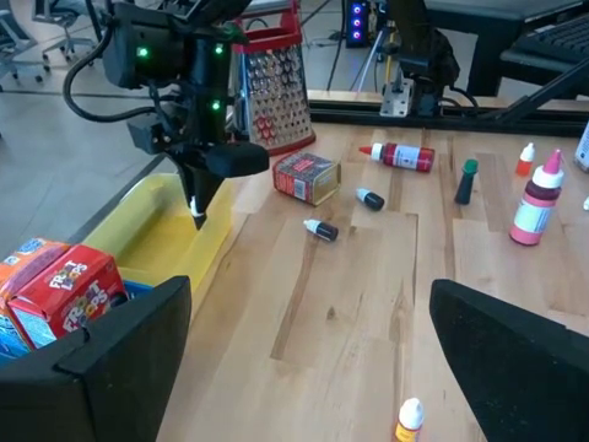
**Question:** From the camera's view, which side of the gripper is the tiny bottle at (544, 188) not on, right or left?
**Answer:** Left

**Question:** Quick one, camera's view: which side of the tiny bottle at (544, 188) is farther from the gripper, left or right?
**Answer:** Right

